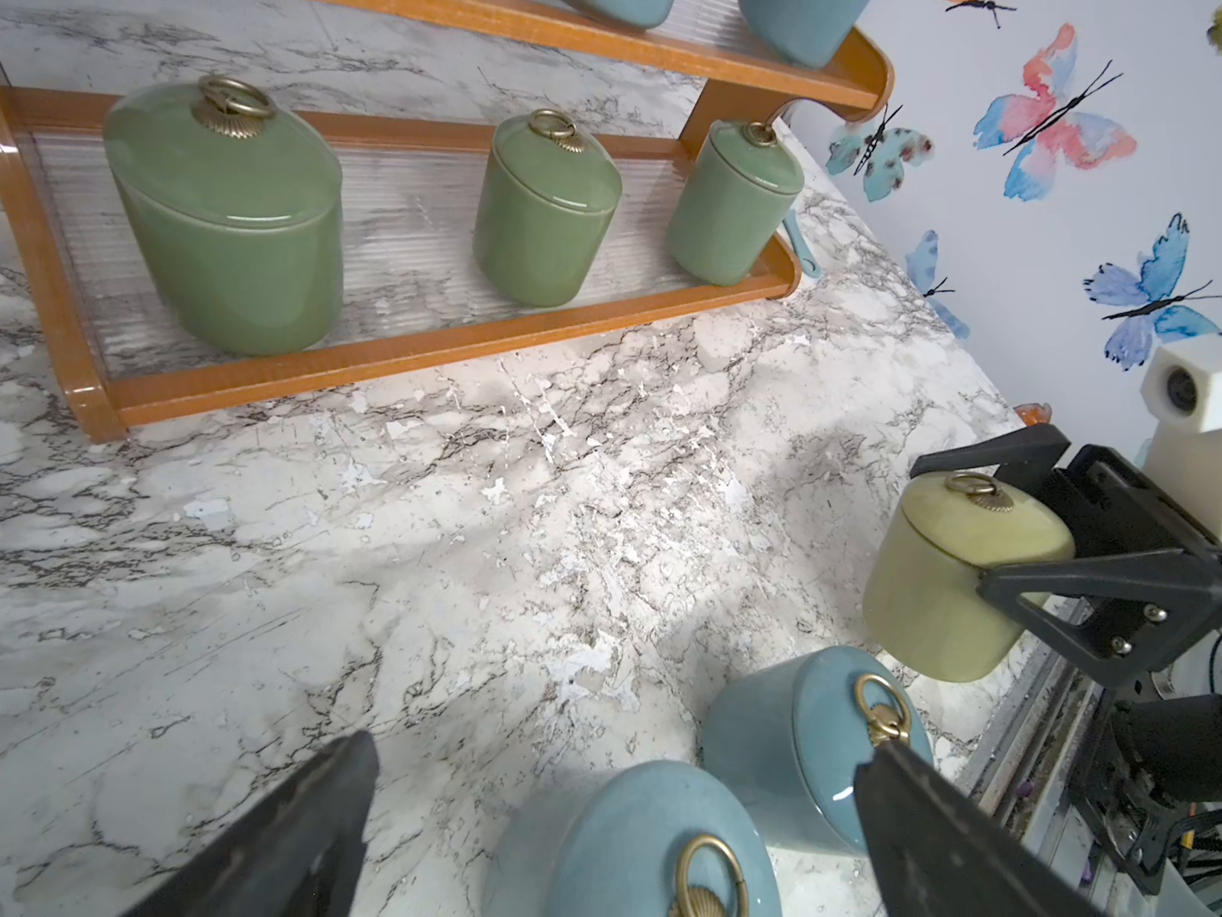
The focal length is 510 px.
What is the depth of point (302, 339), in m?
0.241
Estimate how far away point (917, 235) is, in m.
0.697
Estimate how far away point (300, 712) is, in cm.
20.1
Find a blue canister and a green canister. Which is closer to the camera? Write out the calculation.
Blue canister: at (800, 720), depth ≈ 20.4 cm
Green canister: at (745, 183), depth ≈ 35.7 cm
Compare the depths: 20.4 < 35.7
Closer to the camera: blue canister
